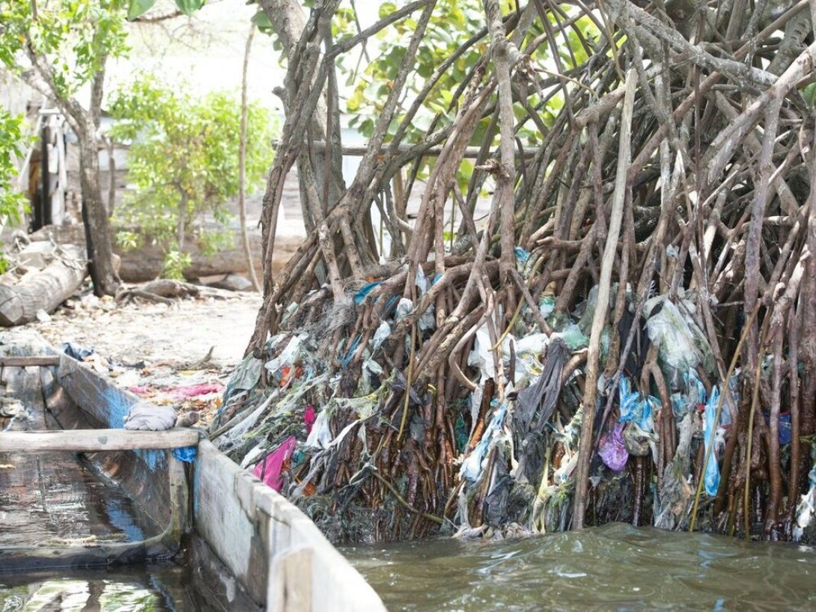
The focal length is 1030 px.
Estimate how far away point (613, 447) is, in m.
3.990
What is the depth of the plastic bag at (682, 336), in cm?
409.4
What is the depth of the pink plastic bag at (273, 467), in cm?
434.4
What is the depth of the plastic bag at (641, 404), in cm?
400.8
